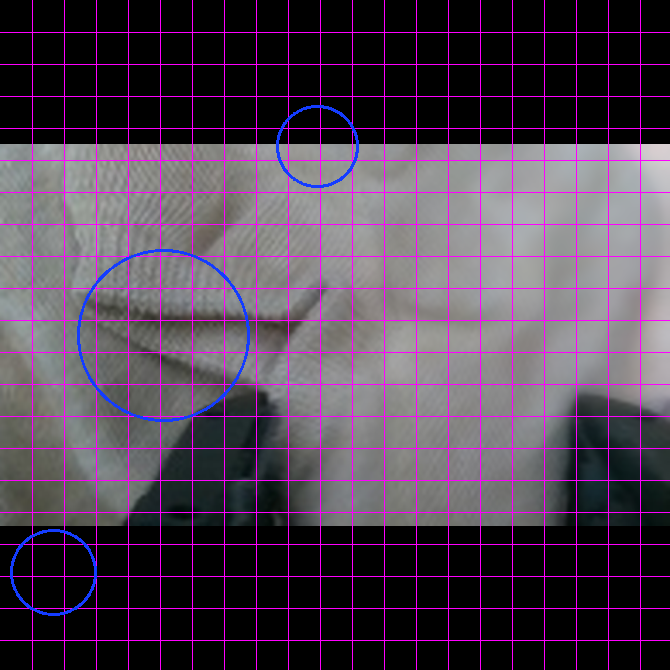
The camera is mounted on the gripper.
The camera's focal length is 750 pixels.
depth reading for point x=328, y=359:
10 centimetres
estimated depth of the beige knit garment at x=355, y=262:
10 centimetres
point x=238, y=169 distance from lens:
10 centimetres
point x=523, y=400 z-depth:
9 centimetres
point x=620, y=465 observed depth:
8 centimetres
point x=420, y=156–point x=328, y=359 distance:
3 centimetres
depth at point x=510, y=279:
10 centimetres
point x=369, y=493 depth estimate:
9 centimetres
